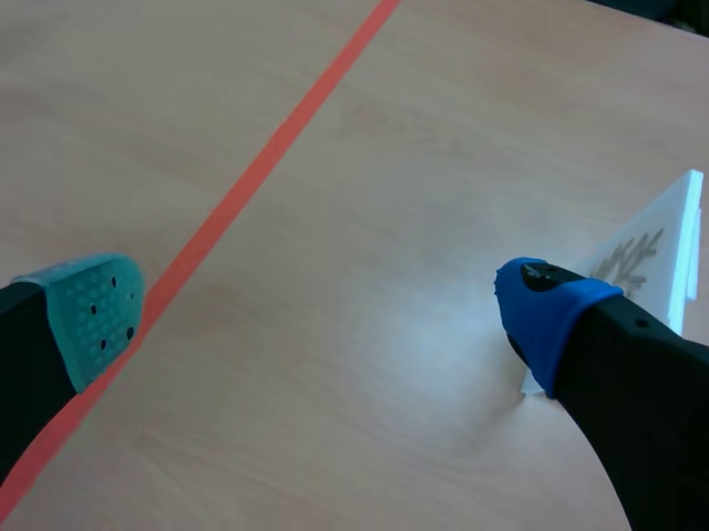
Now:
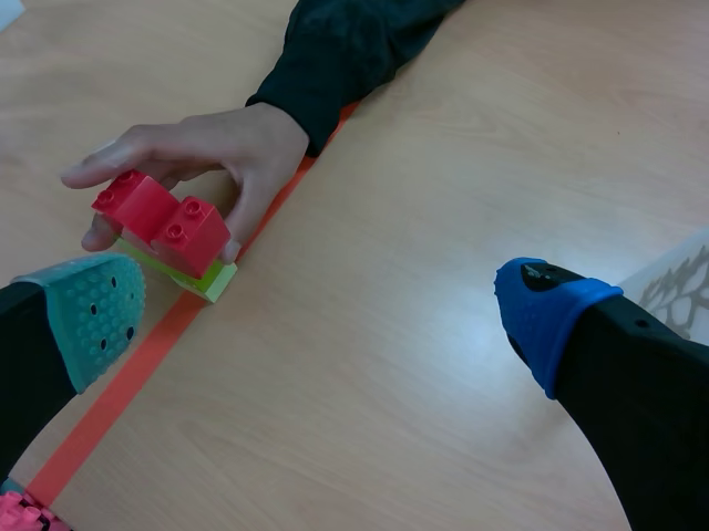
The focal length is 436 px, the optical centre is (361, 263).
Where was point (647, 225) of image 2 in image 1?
[584, 227]
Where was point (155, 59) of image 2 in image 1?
[108, 74]
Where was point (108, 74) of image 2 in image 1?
[58, 89]
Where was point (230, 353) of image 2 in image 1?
[184, 364]
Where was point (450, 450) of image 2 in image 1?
[399, 449]
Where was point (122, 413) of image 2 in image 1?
[74, 428]
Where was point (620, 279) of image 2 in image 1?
hidden
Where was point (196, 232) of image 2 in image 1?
moved
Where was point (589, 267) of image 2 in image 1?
hidden
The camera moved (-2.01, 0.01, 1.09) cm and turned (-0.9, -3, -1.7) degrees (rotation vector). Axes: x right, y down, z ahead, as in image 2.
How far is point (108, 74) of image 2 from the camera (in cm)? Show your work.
Same point in image 1: (58, 89)
Lens distortion: small
With the camera's turn undone = (58, 89) rotated by (0.9, 3, 1.7) degrees = (94, 79)
Shift in x = 94 − 108 = -14 px
Pixels from centre = 94 − 361 = -267 px
Depth = (focal length × move right − pixels from centre × move ahead) / shift = (436 × (-2.01) − (-267) × 1.09) / (-14) = (-876.36 − (-291.03)) / (-14) = -585.33 / (-14) = 41.8 cm
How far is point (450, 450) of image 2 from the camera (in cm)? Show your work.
Same point in image 1: (399, 449)
Lens distortion: small
With the camera's turn undone = (399, 449) rotated by (0.9, 3, 1.7) degrees = (416, 443)
Shift in x = 416 − 450 = -34 px
Pixels from centre = 416 − 361 = 55 px
Depth = (focal length × move right − pixels from centre × move ahead) / shift = (436 × (-2.01) − 55 × 1.09) / (-34) = (-876.36 − 59.95) / (-34) = -936.31 / (-34) = 27.5 cm
